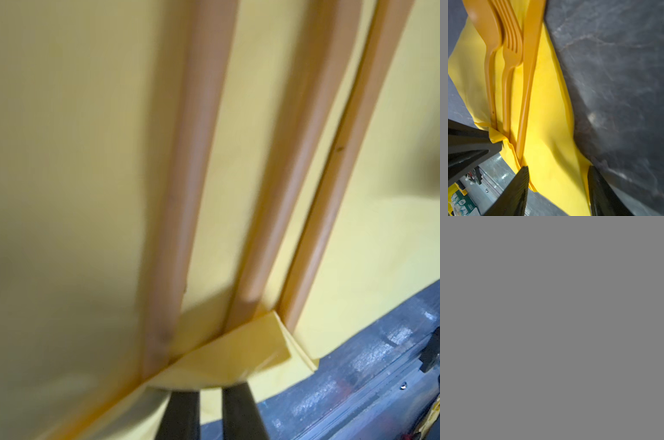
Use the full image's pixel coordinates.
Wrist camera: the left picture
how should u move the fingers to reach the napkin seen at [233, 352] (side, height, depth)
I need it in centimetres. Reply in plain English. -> Using the gripper's own axes, the move from the fingertips to the napkin seen at [233, 352] is 0.9 cm to the right, 1.4 cm up and 0.1 cm back.
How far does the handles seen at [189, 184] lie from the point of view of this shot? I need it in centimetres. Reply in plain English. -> The handles seen at [189, 184] has a depth from the camera of 6.1 cm.
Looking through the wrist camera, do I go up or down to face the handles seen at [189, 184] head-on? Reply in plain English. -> In the wrist camera image, pointing straight at the handles seen at [189, 184] requires the gripper to move up.
